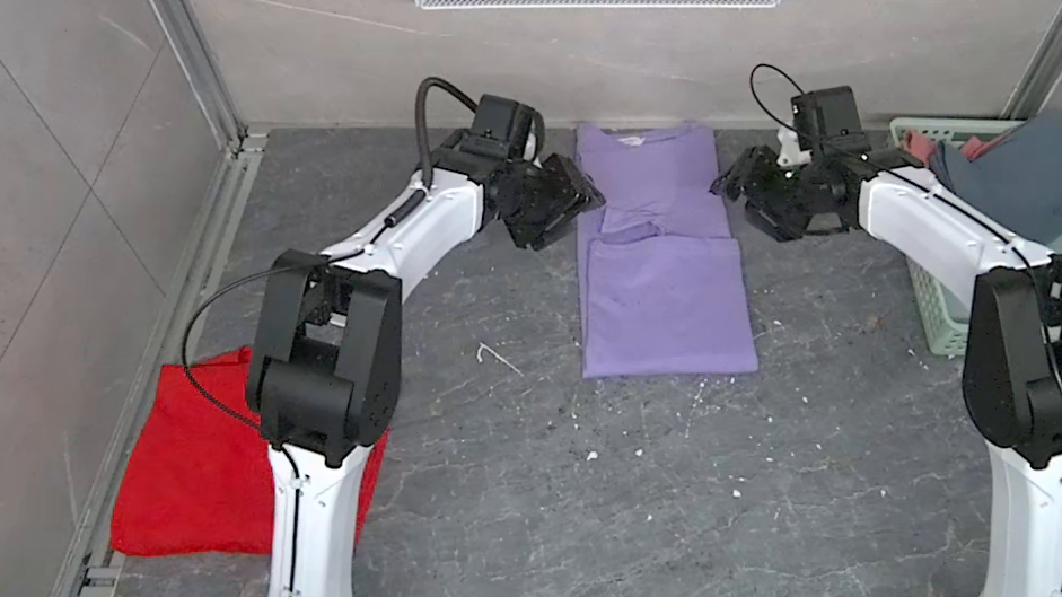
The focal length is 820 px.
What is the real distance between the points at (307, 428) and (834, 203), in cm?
49.1
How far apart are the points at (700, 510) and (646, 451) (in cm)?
8.4
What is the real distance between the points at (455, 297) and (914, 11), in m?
0.719
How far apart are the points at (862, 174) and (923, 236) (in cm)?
9.3
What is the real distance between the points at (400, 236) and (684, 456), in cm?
45.4
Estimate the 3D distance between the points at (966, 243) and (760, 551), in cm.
41.5
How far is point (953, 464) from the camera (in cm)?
90.8
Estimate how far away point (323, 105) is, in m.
1.232
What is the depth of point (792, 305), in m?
1.037
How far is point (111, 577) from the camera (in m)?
0.845
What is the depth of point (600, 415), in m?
0.945
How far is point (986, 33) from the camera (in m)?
1.139
